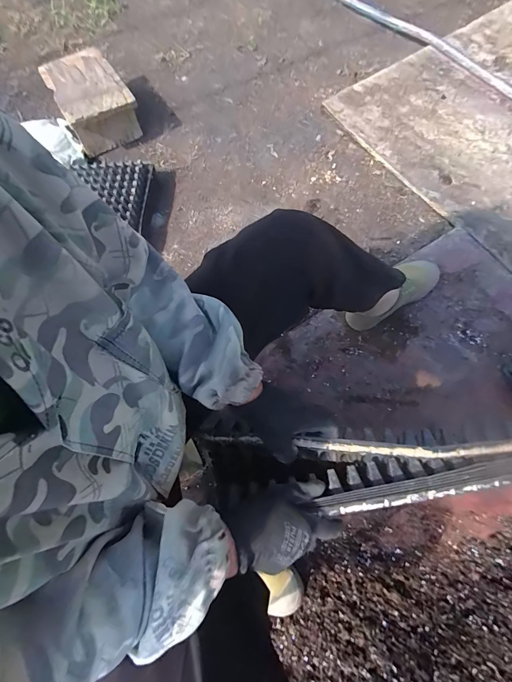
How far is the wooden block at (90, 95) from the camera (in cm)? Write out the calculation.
Edges: (68, 54), (119, 146)
Physical size ≈ 33.9 cm
Apparent size = √((119 − 68)² + (146 − 54)²) = 105 px
Focal length ≈ 330 px
Distance from the camera = focal length × physical size / apparent size = 330 × 33.9 / 105 = 106.5 cm
